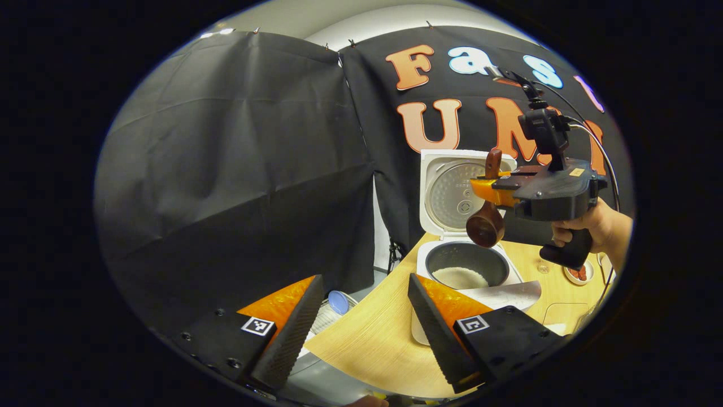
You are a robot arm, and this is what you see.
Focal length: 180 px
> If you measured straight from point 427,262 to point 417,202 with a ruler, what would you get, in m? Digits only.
0.676
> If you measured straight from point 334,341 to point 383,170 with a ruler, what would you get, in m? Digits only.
0.966
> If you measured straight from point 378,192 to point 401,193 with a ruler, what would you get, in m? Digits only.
0.140
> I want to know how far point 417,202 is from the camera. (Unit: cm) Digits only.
101.0
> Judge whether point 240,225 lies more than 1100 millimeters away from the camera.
No.
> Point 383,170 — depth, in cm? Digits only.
104.0
